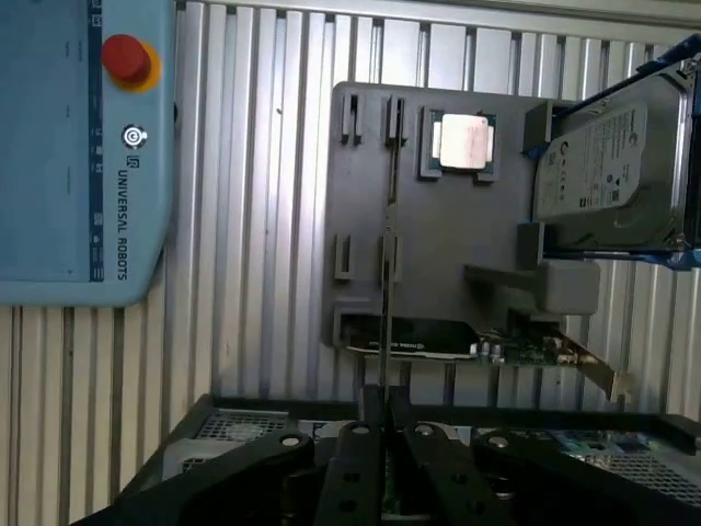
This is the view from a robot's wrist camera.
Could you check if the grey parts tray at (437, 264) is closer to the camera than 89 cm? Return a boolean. true
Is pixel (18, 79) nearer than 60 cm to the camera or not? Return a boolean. true
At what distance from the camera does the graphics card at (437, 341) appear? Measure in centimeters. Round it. 29 cm
